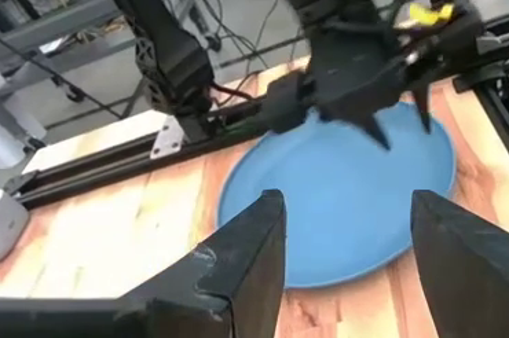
The blue plate at pixel (339, 205) sits 36.8 centimetres from the gripper's fingertips.
